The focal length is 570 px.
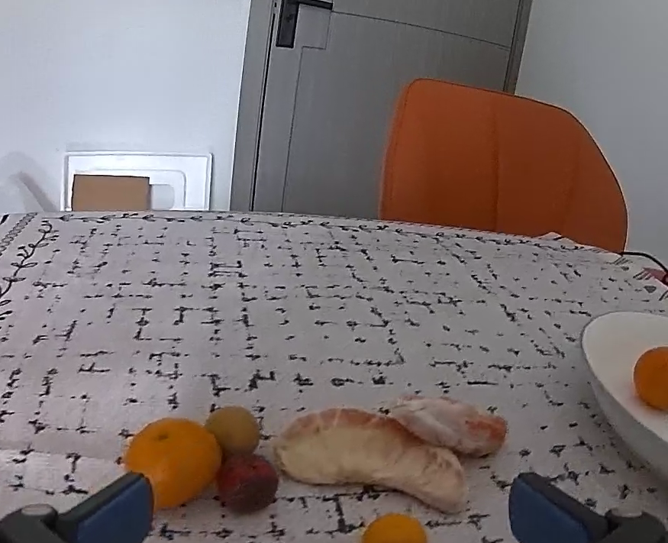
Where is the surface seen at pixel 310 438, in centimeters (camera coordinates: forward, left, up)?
(24.4, 1.1, -7.4)

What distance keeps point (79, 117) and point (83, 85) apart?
98 millimetres

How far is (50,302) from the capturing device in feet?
1.145

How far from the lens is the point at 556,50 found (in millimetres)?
1554

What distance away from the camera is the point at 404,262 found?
491mm

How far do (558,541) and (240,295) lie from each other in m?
0.316

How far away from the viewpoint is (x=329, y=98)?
170.1cm

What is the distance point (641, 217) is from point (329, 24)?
103.6 centimetres

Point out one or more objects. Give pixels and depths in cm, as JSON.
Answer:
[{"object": "white plate", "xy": [615, 361], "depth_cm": 33.3}, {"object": "orange chair", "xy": [501, 163], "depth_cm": 90.4}, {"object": "red lychee", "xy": [246, 481], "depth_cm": 21.2}, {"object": "yellow-green fruit", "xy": [233, 428], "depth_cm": 23.3}]

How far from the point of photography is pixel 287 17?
5.177 feet

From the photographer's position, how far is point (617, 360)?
33.6 centimetres

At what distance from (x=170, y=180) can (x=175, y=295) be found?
1399 mm

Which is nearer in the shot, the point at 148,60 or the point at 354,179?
the point at 148,60

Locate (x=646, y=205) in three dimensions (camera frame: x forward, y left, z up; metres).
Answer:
(1.199, -0.735, 0.175)

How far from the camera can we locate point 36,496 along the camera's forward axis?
0.647ft

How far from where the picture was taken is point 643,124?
1.204 m

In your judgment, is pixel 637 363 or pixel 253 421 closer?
pixel 253 421

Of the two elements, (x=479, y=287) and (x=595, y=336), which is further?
(x=479, y=287)
